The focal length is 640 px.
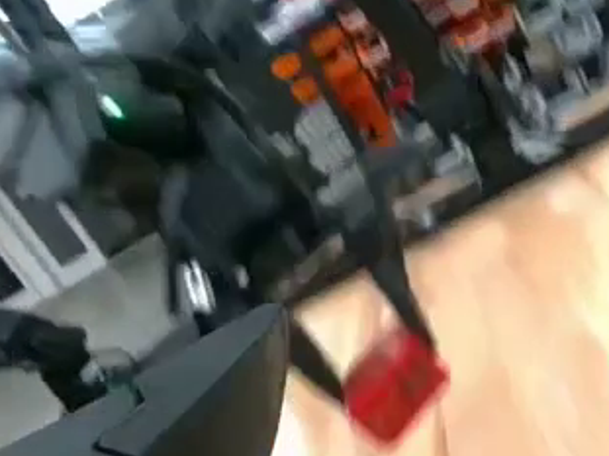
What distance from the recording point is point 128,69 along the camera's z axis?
1.130 ft

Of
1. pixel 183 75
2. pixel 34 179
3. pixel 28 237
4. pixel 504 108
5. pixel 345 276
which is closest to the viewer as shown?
pixel 34 179

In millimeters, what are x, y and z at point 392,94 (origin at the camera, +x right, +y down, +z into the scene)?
(360, -535, 2520)

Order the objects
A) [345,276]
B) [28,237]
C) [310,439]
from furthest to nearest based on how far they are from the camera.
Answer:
[28,237] → [345,276] → [310,439]

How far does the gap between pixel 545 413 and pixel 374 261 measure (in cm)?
14.0

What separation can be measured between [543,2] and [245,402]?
2.283m

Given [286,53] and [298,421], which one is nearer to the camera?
[298,421]

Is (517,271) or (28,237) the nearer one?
(517,271)

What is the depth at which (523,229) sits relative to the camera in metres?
0.594

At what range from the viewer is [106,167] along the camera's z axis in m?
0.318

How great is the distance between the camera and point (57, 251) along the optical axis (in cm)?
532.8

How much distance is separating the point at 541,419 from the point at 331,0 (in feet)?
7.657

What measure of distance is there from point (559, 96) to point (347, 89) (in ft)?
2.757

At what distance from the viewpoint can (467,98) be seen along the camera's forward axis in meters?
0.656

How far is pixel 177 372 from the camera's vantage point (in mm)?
80

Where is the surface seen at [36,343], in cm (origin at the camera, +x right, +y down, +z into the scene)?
(-32.7, 14.3, 83.5)

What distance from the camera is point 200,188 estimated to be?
0.323m

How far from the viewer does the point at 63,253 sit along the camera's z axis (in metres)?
5.329

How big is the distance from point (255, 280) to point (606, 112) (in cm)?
53.7

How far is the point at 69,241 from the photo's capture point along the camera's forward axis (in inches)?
208.35

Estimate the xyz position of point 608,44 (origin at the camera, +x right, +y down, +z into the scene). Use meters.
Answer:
(1.058, -0.643, 2.079)

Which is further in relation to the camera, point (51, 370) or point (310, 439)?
point (51, 370)

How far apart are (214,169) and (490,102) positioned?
0.445 m
